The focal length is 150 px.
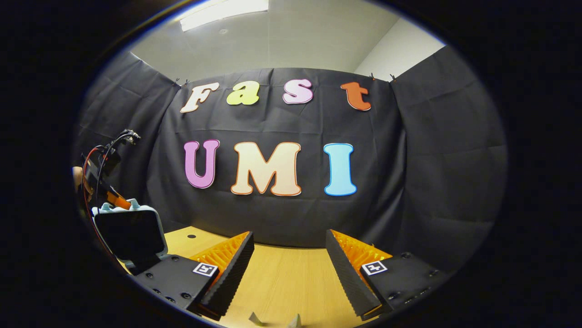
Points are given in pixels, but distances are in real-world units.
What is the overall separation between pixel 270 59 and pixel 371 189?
2299mm

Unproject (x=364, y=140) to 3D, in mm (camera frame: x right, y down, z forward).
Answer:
(428, -185, 758)

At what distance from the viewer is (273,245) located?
70.2 centimetres

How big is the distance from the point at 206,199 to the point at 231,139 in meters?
0.42

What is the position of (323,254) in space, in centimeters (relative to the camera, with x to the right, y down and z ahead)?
(16.4, 50.1, 60.3)

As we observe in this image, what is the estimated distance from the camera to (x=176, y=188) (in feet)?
2.35

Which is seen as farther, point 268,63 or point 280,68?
point 268,63

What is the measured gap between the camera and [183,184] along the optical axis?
71.9cm

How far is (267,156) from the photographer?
0.75m

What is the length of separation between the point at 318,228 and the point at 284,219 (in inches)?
7.57

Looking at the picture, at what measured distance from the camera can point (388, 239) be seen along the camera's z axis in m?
0.69

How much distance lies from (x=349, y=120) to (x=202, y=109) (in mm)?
975

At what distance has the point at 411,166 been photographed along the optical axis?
26.60 inches

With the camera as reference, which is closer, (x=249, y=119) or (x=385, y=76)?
(x=249, y=119)

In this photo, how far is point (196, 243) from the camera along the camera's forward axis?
1.800 ft

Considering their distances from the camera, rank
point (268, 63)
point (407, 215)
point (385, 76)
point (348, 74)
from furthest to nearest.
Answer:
point (268, 63) → point (385, 76) → point (348, 74) → point (407, 215)

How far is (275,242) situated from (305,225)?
20.2cm

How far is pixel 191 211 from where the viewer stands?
70.9 cm

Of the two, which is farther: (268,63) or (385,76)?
(268,63)

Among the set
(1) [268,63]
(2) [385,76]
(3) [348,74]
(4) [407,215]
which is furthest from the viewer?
(1) [268,63]

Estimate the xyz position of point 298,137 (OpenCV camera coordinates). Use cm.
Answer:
(4.2, -18.8, 77.0)

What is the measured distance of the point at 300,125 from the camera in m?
0.78

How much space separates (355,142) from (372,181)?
0.27m
